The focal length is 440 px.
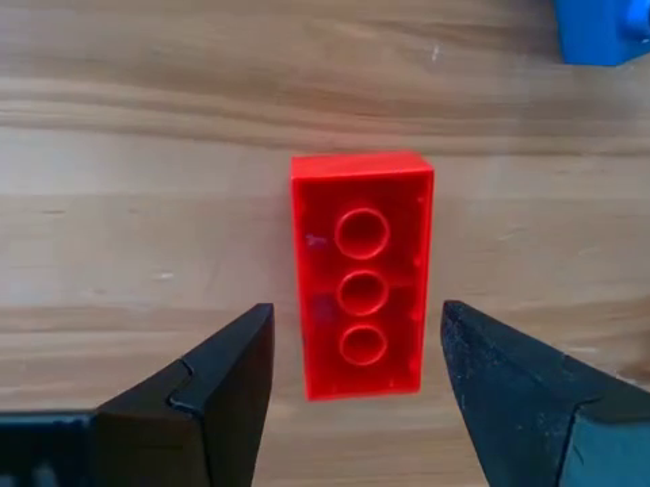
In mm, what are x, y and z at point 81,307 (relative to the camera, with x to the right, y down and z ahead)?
(-74, 20, 133)

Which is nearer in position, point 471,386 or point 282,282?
point 471,386

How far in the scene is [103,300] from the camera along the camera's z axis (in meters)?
0.132

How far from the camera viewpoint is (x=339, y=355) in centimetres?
11.5

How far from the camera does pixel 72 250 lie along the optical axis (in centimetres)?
12.5

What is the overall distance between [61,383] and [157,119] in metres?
0.095

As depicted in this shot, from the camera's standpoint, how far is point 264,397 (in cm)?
9.3

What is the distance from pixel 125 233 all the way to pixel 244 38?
63 mm

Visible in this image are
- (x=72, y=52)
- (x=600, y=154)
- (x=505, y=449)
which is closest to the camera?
(x=505, y=449)

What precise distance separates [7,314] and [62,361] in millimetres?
22

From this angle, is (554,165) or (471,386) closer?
(471,386)

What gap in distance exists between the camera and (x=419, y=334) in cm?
11.5

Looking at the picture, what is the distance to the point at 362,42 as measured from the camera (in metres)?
0.109

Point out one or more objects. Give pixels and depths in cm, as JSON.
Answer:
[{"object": "red brick", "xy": [362, 271], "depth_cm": 10.6}, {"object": "blue brick", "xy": [645, 27], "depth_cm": 9.0}]

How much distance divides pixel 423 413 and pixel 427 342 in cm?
3.2

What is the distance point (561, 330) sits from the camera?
0.152m

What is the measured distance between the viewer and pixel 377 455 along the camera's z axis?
0.553ft

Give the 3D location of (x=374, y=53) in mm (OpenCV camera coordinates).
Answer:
(12, -48, 111)
